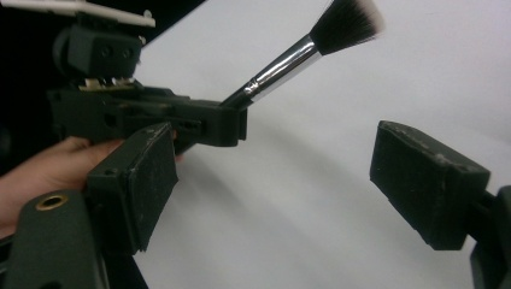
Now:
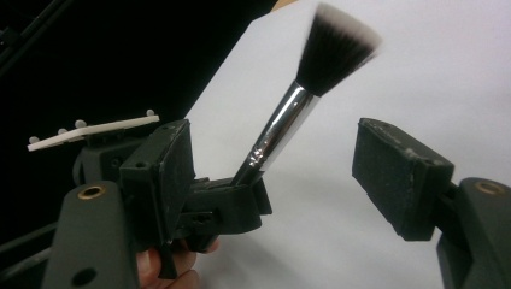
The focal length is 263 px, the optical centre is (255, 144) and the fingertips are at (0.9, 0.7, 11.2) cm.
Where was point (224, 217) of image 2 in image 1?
[209, 130]
